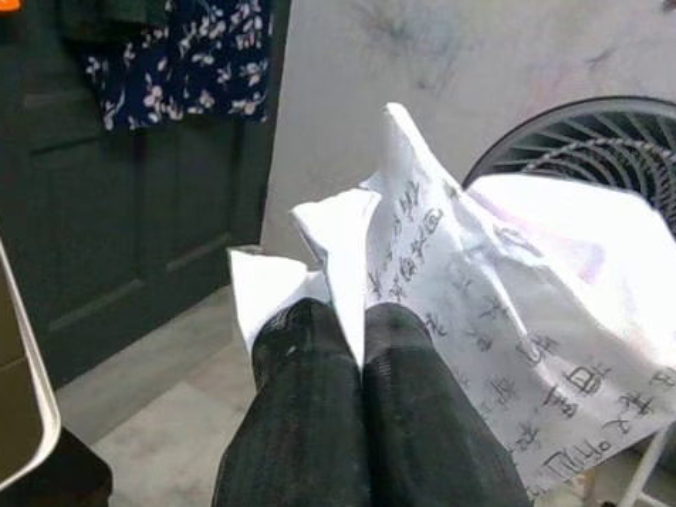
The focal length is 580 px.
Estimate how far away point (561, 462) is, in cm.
10.8
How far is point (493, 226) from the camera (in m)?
0.103
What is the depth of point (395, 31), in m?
1.194
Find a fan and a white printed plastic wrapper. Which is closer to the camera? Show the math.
Fan: at (663, 151), depth ≈ 45.3 cm
White printed plastic wrapper: at (565, 310), depth ≈ 9.7 cm
Comparison: 9.7 < 45.3
Answer: white printed plastic wrapper
